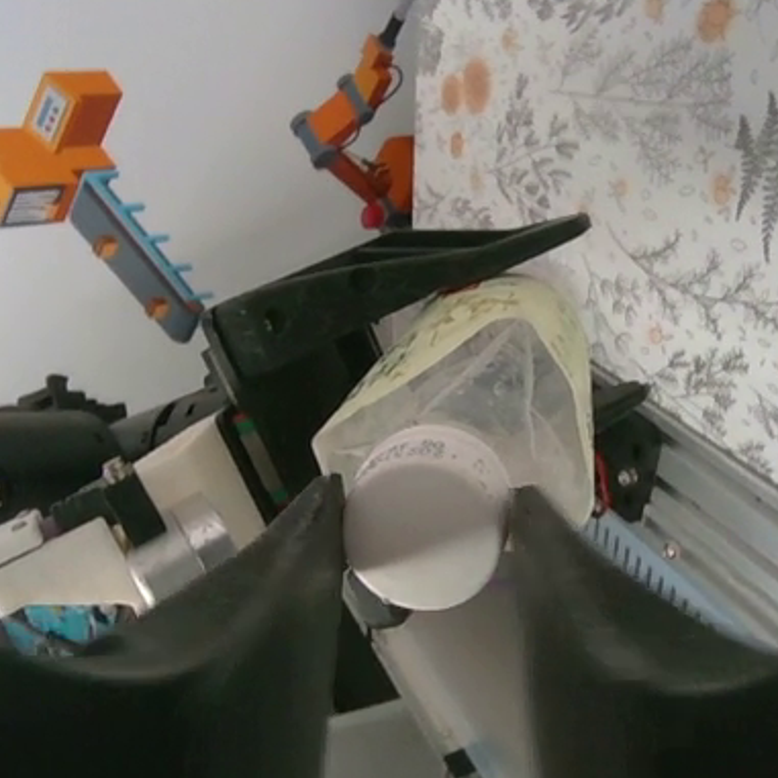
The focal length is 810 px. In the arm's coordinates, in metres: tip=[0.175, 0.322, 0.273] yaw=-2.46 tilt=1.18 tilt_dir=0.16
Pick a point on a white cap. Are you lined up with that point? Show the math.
White cap: pixel (429, 495)
Spot straight below the gripper: right of the picture
Error right in the picture ≈ 0.009 m, after correcting for the viewing angle (in raw pixels, the point is left of the landing spot)
Error up in the picture ≈ 0.005 m
Picture right, in the arm's axes = (cos(yaw), sin(yaw)) = (cos(-2.46), sin(-2.46)) = (-0.777, -0.630)
Picture up, in the arm's axes = (-sin(yaw), cos(yaw)) = (0.630, -0.777)
Move = error right × picture right + error up × picture up = 0.009 × (-0.777, -0.630) + 0.005 × (0.630, -0.777) = (-0.004, -0.010) m
New position = tip + move = (0.175, 0.322) + (-0.004, -0.010) = (0.171, 0.312) m
Distance to move = √((-0.004)² + (-0.010)²) = 0.011 m
Lined up (within 0.02 m)? 0.011 < 0.02, so yes
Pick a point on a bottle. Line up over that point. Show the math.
Bottle: pixel (470, 413)
Spot straight below the gripper: right of the picture
Error right in the picture ≈ -0.016 m
Error up in the picture ≈ 0.006 m
Picture right, in the arm's axes = (cos(yaw), sin(yaw)) = (cos(-2.46), sin(-2.46)) = (-0.777, -0.630)
Picture up, in the arm's axes = (-sin(yaw), cos(yaw)) = (0.630, -0.777)
Move = error right × picture right + error up × picture up = -0.016 × (-0.777, -0.630) + 0.006 × (0.630, -0.777) = (0.016, 0.005) m
New position = tip + move = (0.175, 0.322) + (0.016, 0.005) = (0.191, 0.327) m
Distance to move = √(0.016² + 0.005²) = 0.017 m
Lined up to begin with (within 0.02 m)? 0.017 < 0.02, so yes
